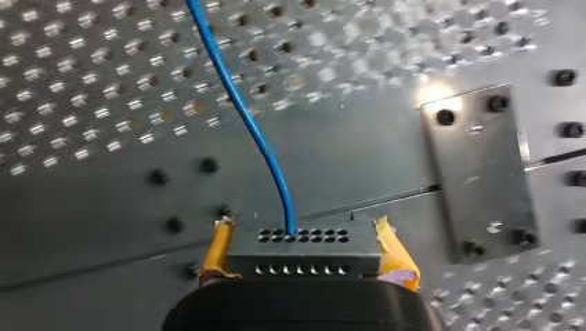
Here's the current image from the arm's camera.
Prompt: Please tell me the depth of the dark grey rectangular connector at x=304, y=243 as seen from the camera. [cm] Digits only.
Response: 11.4

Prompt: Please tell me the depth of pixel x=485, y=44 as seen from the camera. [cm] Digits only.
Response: 23.4

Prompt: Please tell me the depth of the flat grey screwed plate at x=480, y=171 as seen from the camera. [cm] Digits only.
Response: 24.2

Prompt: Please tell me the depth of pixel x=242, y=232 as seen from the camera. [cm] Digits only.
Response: 12.1

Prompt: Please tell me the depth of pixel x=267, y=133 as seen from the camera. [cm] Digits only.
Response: 24.2

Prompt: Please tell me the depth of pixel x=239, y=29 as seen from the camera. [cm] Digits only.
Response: 23.2

